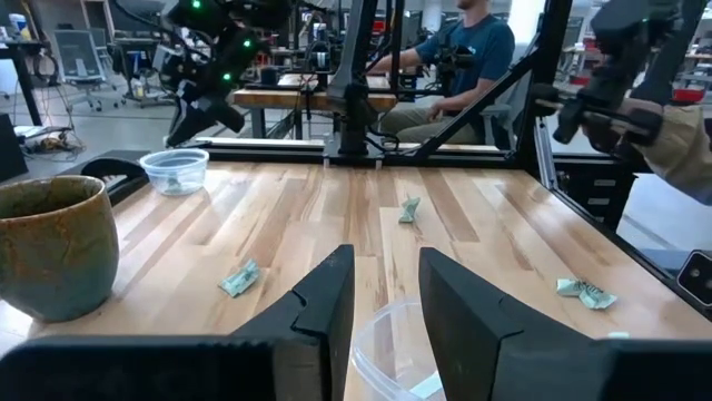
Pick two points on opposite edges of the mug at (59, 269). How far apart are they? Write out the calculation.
True span ≈ 13.5 cm
Edges: (59, 176), (59, 321)
Span in the image = 321 - 176 = 145 px
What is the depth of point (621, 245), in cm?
48.0
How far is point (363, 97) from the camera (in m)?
0.701
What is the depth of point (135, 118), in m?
4.037
